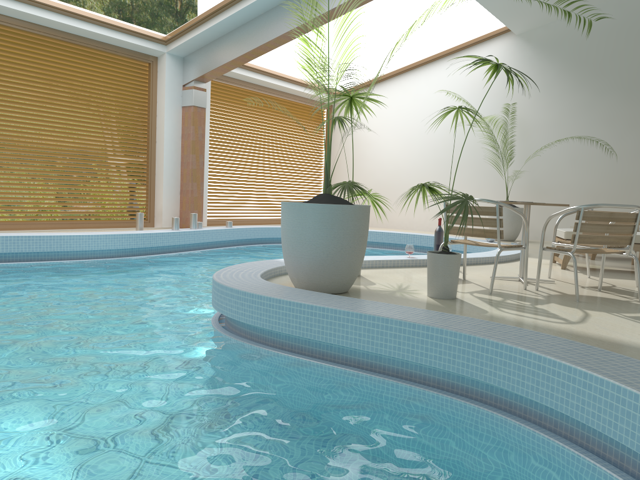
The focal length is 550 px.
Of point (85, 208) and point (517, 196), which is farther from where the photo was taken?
point (517, 196)

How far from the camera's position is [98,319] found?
157 inches

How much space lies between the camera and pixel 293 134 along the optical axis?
13302 mm

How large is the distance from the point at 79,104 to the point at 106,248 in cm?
301

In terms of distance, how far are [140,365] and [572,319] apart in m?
2.60

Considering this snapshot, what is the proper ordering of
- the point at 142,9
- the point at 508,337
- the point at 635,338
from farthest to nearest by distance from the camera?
the point at 142,9, the point at 635,338, the point at 508,337

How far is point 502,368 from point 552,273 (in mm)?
3681

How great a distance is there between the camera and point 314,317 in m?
3.17

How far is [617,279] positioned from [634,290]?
751mm

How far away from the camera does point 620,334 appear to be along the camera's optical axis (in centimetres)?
311

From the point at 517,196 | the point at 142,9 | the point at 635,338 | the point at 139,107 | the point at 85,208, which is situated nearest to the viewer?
the point at 635,338

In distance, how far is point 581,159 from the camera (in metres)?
10.7

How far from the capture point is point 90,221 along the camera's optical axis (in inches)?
353

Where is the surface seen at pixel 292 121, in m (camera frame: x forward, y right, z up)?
(13.18, -0.65, 2.82)

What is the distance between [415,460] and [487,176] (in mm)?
10460

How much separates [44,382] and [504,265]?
505cm

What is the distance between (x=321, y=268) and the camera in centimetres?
384

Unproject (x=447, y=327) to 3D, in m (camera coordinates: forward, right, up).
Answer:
(2.74, 0.63, -0.43)

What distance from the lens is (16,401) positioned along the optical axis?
2.43 m

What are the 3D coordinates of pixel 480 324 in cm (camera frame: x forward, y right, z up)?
(284, 82, -43)

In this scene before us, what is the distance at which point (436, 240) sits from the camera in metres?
6.09

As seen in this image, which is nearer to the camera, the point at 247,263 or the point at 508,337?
the point at 508,337
